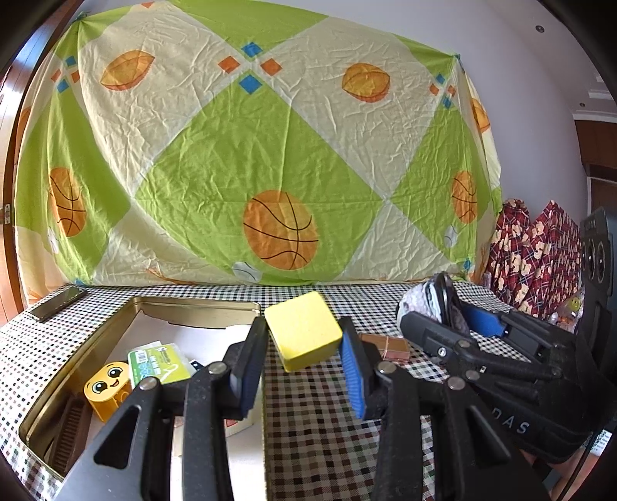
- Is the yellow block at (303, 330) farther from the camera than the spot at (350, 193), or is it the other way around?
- My answer is the spot at (350, 193).
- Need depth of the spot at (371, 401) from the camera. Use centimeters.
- The spot at (371, 401) sits about 6.6 cm away.
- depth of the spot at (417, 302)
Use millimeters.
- It's roughly 136 mm from the lens.
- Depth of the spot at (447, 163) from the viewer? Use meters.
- It's 0.520 m away.
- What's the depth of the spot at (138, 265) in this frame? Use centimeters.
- Estimated at 41.7 cm.
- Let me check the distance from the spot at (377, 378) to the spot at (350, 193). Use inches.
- Roughly 17.7 in in a straight line.
